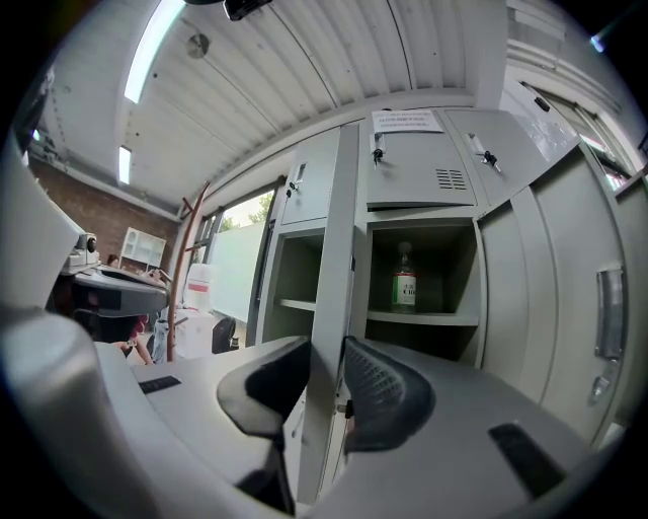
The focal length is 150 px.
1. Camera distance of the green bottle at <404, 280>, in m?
0.389 m.
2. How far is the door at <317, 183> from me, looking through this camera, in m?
0.478 m.
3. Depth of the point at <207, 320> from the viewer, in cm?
126.3 cm.
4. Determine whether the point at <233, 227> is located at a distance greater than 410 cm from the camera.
No.
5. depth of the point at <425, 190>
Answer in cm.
29.9 cm.
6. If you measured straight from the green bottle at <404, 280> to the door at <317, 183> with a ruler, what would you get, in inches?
15.8 in.
